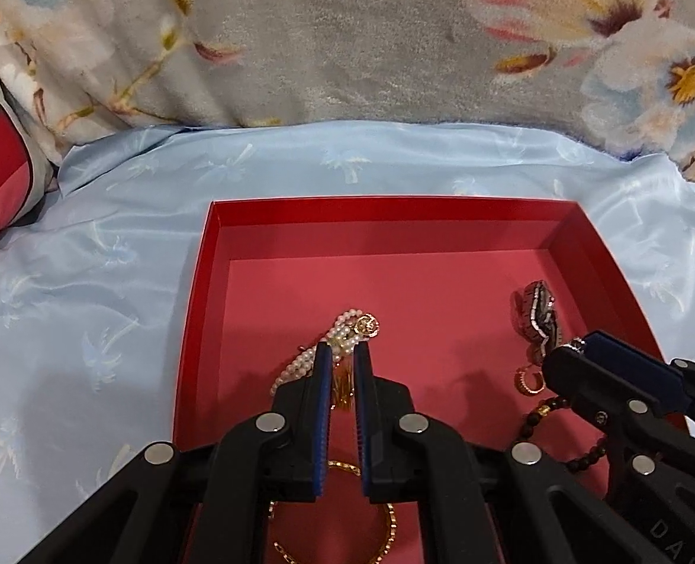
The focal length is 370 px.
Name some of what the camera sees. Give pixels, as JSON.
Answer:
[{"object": "gold bangle", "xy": [342, 554]}]

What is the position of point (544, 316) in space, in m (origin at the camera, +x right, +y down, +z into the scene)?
(0.118, 0.022, 0.195)

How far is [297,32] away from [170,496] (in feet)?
0.953

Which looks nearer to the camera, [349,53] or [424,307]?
[424,307]

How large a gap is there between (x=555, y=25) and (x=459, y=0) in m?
0.084

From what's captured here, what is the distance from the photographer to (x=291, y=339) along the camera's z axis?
196mm

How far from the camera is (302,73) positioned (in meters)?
0.264

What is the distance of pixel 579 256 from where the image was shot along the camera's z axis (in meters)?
0.216

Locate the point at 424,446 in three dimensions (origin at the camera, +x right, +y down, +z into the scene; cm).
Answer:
(1.7, 3.6, 7.3)

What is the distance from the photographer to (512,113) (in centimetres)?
29.1

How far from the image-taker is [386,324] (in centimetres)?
20.5

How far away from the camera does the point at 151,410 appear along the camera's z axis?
165mm

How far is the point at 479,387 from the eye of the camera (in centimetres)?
18.5

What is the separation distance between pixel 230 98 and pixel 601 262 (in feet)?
1.049

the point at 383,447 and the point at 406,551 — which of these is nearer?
the point at 383,447

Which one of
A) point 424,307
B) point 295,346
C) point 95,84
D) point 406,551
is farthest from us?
point 95,84

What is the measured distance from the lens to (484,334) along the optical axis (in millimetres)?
205

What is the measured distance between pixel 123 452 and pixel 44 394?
2.72 inches
